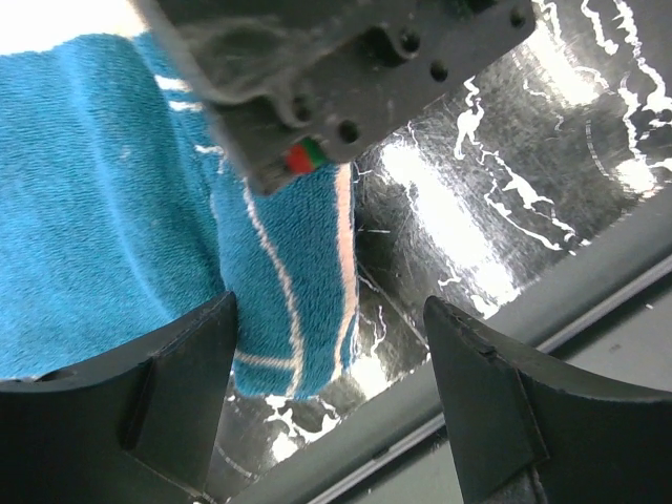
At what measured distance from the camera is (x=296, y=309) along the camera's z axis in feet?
0.456

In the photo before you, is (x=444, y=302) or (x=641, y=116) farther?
(x=641, y=116)

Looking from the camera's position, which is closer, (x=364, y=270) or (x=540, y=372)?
(x=540, y=372)

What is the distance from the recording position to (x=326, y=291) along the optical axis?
13.8cm

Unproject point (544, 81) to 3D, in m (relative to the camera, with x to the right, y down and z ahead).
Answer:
(0.088, -0.074, 0.172)

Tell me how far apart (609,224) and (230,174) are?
16.8 cm

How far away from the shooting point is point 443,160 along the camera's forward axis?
0.181m

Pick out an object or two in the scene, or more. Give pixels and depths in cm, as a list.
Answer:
- bare table (503,179): 18.2 cm

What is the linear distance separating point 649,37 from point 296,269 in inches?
6.82

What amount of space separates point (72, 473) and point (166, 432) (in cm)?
2.8

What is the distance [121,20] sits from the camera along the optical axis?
6.04 inches

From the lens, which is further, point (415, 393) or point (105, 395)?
point (415, 393)

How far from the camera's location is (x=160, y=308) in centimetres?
17.1

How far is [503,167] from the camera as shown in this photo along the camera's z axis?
0.181 meters

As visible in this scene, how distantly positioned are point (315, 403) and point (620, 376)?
0.501ft

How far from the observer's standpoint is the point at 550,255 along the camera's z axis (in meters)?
0.190

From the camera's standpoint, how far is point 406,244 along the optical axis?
0.191 metres

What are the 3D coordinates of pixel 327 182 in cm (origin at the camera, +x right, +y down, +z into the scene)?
(-0.3, -2.3, 13.1)
